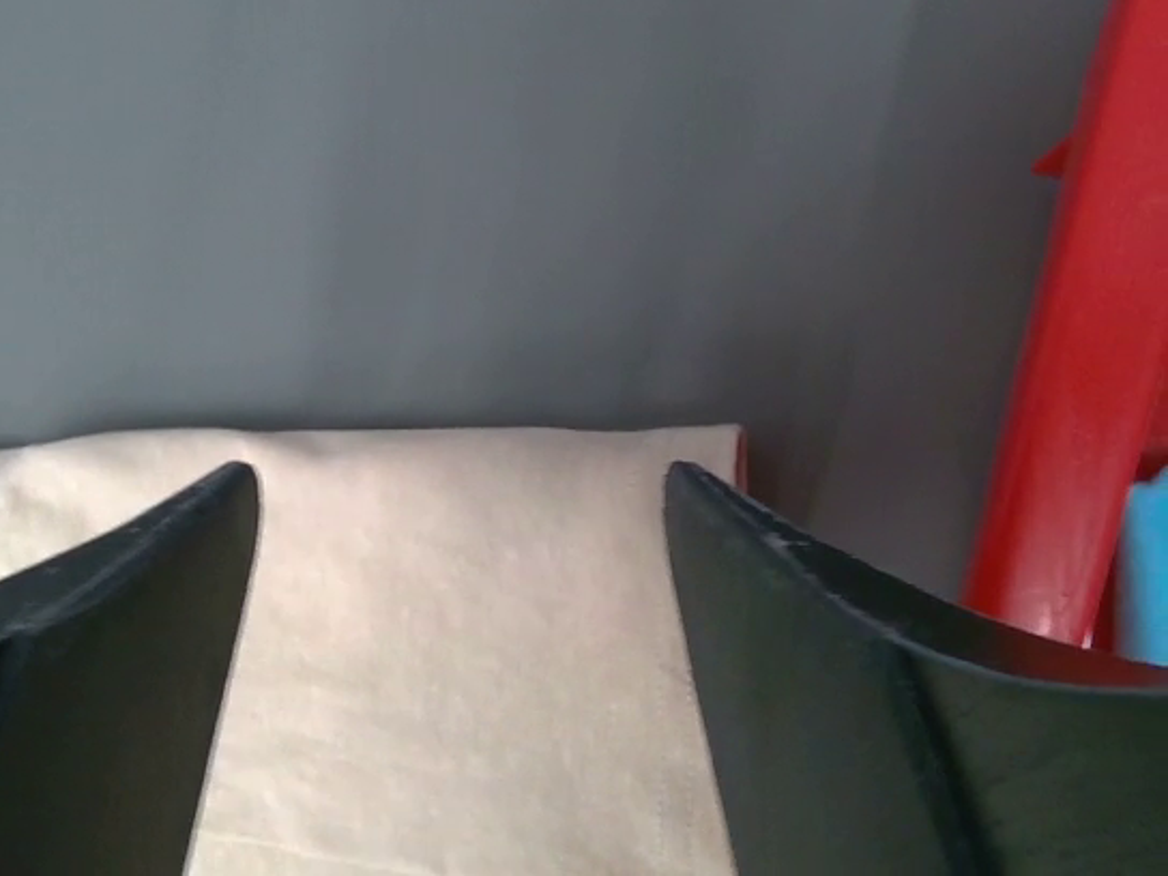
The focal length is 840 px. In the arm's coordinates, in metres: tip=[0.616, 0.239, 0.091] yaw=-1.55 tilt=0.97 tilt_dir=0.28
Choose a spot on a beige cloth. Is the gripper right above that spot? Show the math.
Beige cloth: pixel (460, 698)
Where the gripper would land: (551, 463)
Offset right in the image ≈ -0.026 m
Offset up in the image ≈ -0.062 m
Image right, in the arm's axes = (cos(yaw), sin(yaw)) = (cos(-1.55), sin(-1.55)) = (0.021, -1.000)
Image up, in the arm's axes = (-sin(yaw), cos(yaw)) = (1.000, 0.021)
Move = offset right × image right + offset up × image up = -0.026 × (0.021, -1.000) + (-0.062) × (1.000, 0.021) = (-0.063, 0.025) m
Target = tip + move = (0.616, 0.239) + (-0.063, 0.025) = (0.553, 0.264) m
Distance to move = √((-0.063)² + 0.025²) = 0.068 m
Lined up (within 0.02 m)? 0.068 ≥ 0.02, so no
